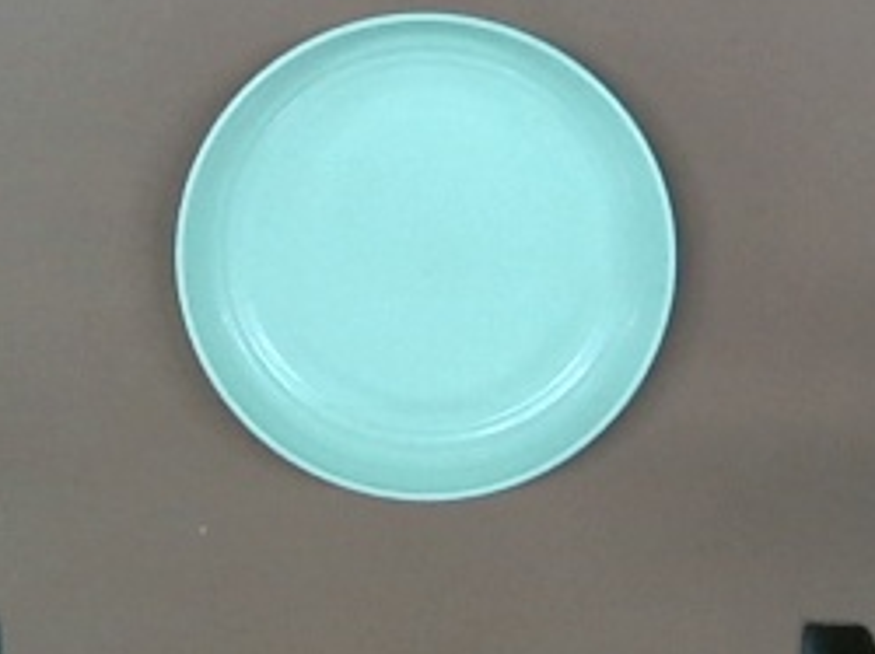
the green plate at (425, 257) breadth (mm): 200
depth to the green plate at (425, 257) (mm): 560
